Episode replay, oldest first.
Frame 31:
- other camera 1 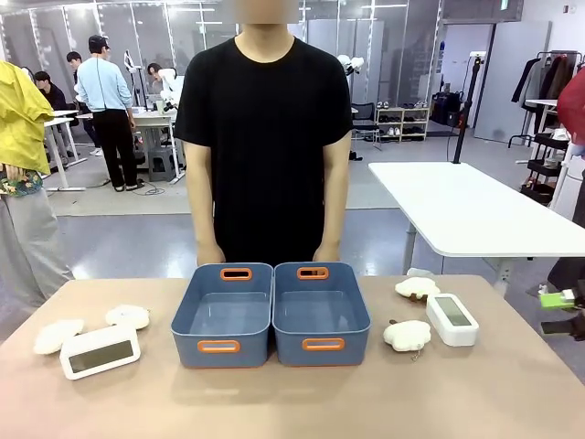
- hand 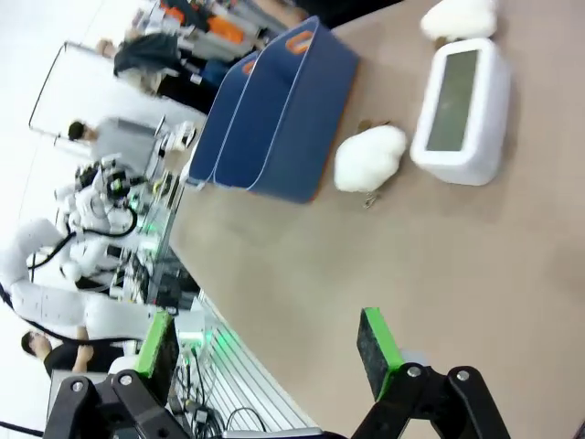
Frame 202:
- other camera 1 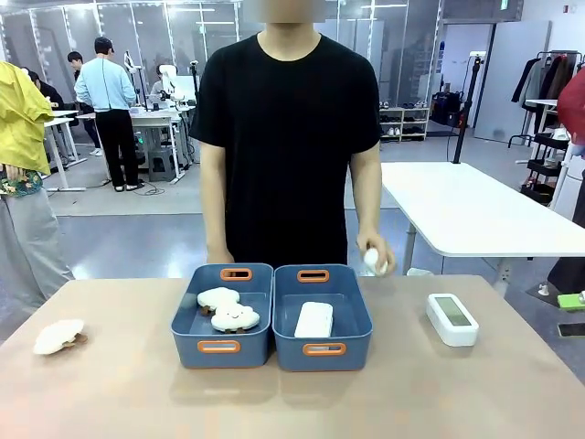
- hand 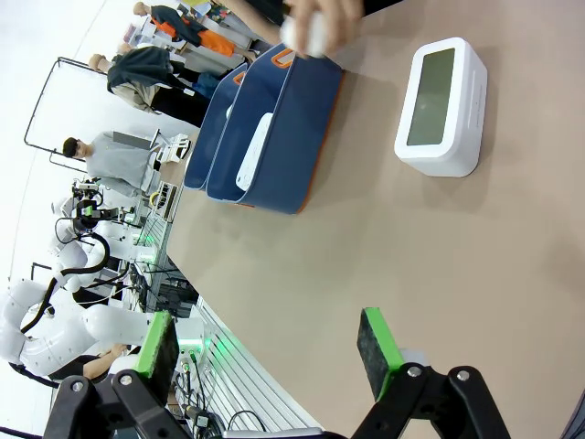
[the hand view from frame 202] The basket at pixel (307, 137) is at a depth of 0.466 meters.
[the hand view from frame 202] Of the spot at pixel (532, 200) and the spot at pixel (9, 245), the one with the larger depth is the spot at pixel (9, 245).
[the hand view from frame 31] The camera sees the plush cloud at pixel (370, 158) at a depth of 0.340 meters.
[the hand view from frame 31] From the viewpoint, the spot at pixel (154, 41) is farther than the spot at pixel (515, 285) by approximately 1.656 meters.
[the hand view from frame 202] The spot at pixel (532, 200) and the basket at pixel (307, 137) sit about 0.321 meters from each other.
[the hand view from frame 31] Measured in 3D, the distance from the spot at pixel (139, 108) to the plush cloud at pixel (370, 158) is 3.493 meters.
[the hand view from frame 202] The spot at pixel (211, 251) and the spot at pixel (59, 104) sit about 3.296 meters from each other.
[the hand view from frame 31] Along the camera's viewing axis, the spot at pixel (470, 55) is 0.246 meters out.
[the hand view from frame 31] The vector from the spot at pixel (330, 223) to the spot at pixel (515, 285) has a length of 0.254 meters.
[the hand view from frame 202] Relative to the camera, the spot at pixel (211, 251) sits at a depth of 0.773 meters.
